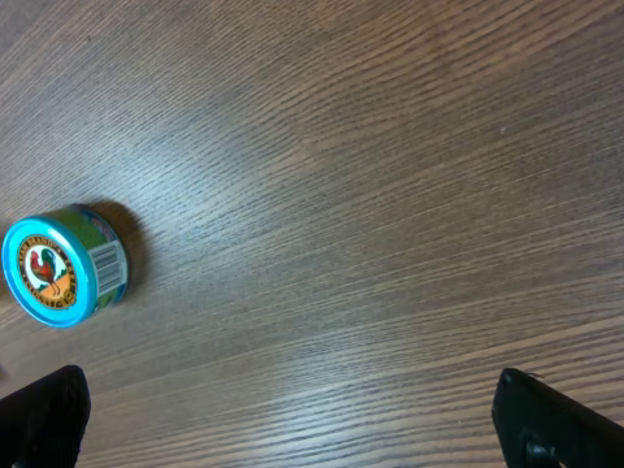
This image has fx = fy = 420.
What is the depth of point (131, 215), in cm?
26.3
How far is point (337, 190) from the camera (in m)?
0.21
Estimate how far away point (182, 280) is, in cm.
26.3
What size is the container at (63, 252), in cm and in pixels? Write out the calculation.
Actual size ≈ 8.0 cm
Edges: (11, 291), (118, 237)
Size in pixels = √((118 − 11)² + (291 − 237)²) = 120 px
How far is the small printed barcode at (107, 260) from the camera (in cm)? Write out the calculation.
Actual size ≈ 2.9 cm
Edges: (104, 244), (113, 289)
Size in pixels = √((113 − 104)² + (289 − 244)²) = 46 px
Depth = focal length × actual size / size in pixels = 420 × 2.9 / 46 = 26.5 cm
